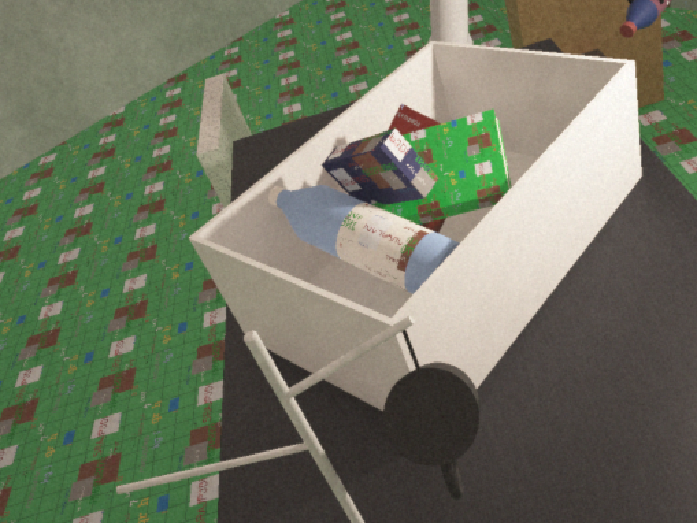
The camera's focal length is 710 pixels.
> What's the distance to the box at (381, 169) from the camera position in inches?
~38.4 in
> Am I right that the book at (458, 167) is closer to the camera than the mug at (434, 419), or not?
No
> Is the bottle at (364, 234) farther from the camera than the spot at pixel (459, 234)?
No
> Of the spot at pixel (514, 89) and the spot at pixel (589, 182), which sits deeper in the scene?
The spot at pixel (514, 89)
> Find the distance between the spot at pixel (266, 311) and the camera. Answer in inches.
~41.1 in
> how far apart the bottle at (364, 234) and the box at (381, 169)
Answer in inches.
~3.8 in
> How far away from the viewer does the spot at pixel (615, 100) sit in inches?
~41.0 in
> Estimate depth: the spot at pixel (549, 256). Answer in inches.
~40.2 in
